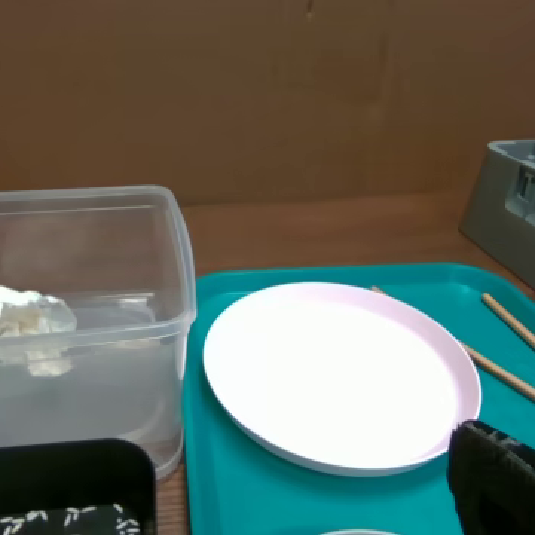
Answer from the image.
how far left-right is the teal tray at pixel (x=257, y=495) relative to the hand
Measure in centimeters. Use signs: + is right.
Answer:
+2.1
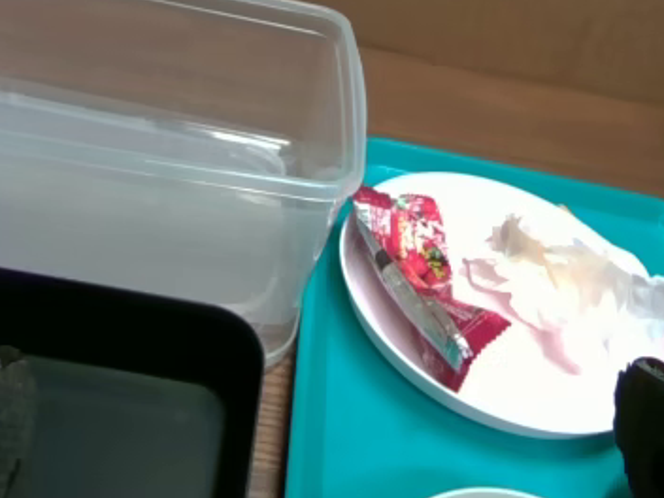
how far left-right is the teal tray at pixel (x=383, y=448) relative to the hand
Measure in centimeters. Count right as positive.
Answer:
+2.4
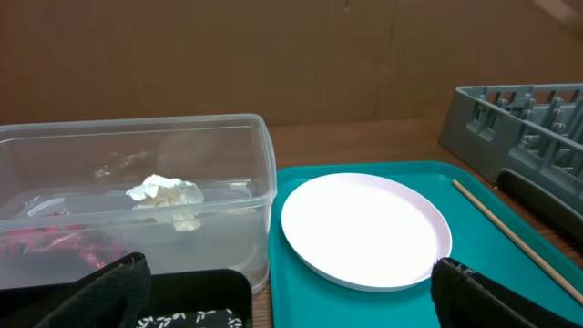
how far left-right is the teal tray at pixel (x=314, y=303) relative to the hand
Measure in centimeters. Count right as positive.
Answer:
+2.1
